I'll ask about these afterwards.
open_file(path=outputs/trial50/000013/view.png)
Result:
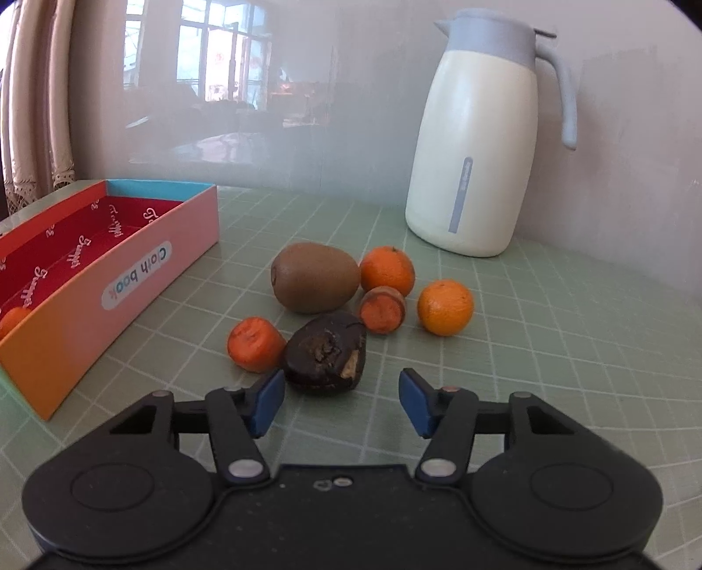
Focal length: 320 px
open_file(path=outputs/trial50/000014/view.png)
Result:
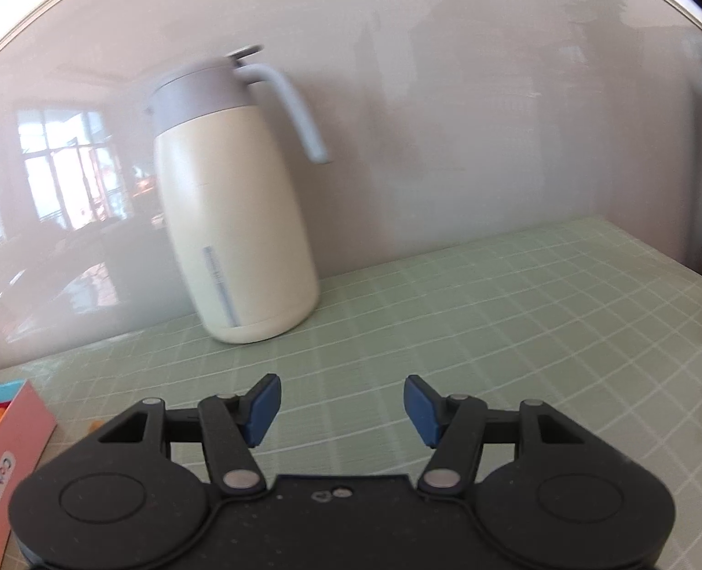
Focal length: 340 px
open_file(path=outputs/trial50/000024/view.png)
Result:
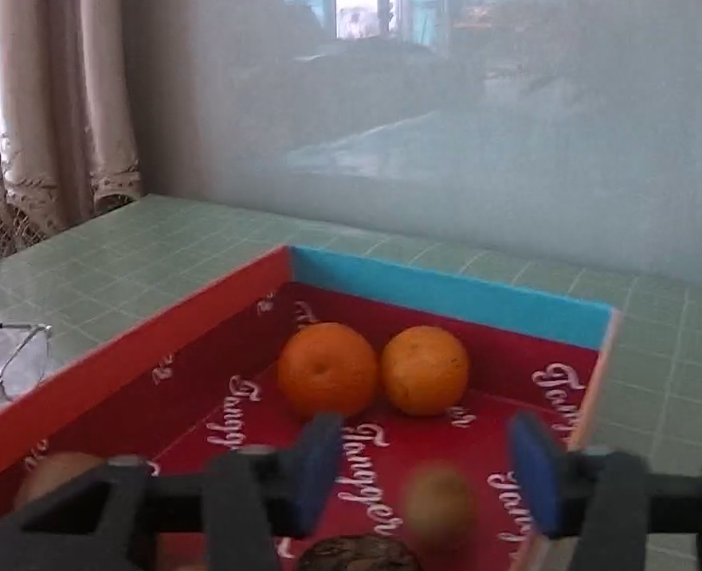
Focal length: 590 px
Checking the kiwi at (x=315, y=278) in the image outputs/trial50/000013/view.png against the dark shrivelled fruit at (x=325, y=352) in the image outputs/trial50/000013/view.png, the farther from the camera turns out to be the kiwi.
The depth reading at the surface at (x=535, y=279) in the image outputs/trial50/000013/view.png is 30 cm.
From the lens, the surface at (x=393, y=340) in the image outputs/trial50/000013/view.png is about 21 cm away.
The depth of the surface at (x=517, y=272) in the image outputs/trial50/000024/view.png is 40 cm.
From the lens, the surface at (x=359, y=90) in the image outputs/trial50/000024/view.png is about 51 cm away.
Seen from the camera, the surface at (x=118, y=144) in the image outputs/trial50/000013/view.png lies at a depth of 50 cm.
